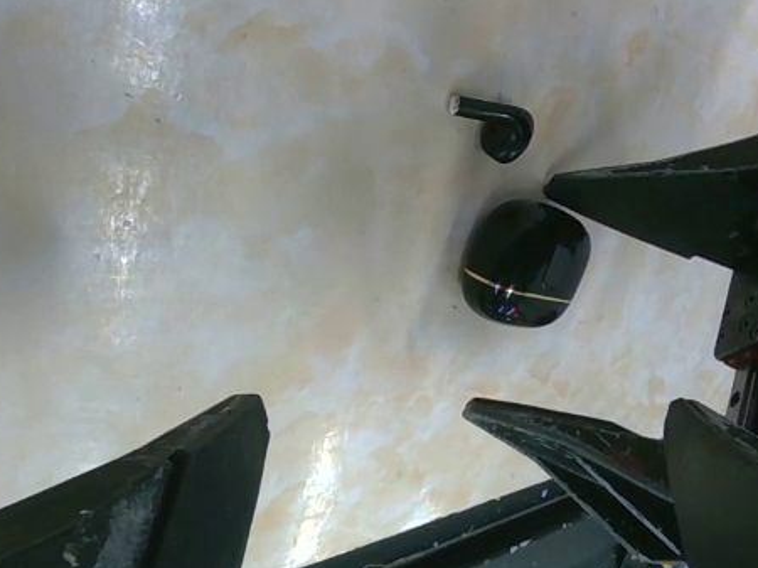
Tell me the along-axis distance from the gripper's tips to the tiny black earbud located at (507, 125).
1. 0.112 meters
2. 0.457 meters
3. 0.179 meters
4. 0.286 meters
1
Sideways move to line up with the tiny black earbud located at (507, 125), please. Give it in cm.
Right 1.5 centimeters
